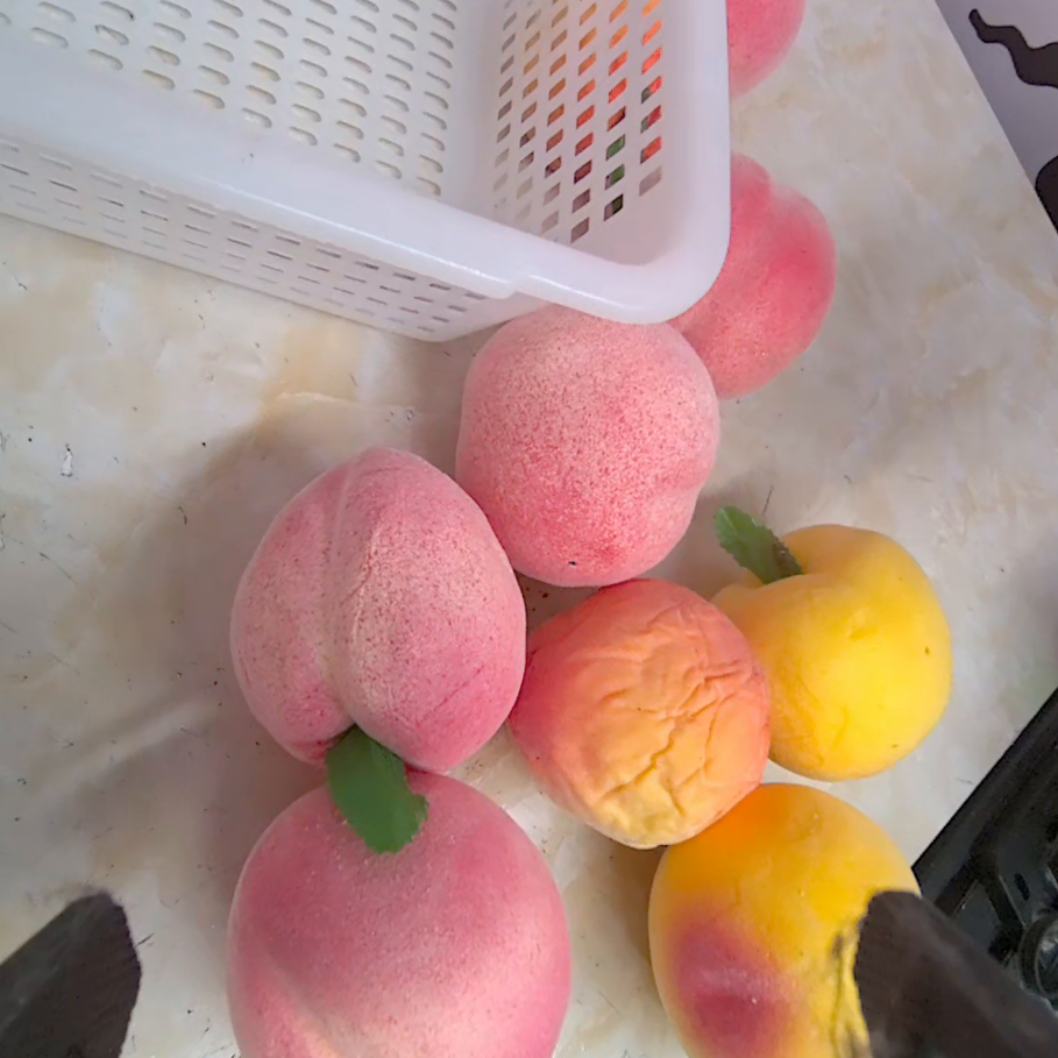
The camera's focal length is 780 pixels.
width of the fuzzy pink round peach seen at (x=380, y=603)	7.0 cm
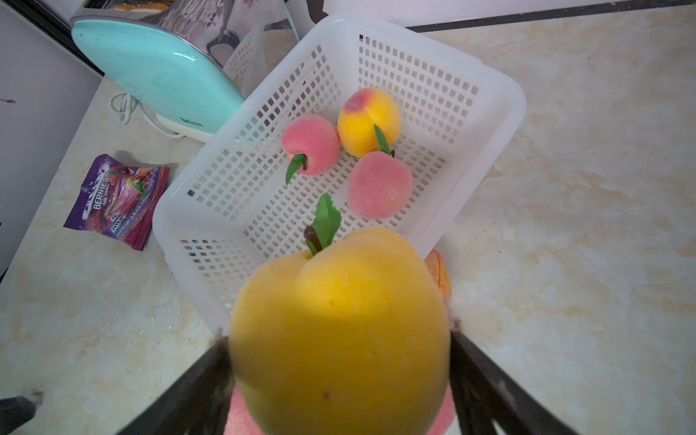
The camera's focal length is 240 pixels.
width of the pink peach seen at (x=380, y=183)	7.1 cm
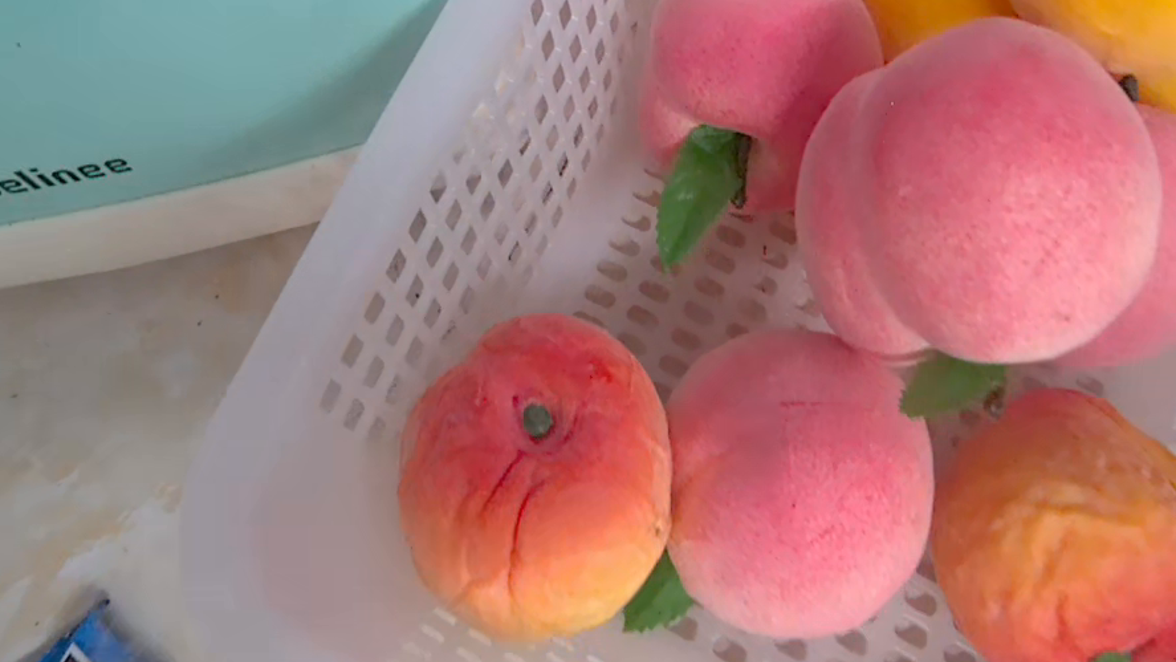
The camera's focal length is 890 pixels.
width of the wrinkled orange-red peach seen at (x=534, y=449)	6.1 cm
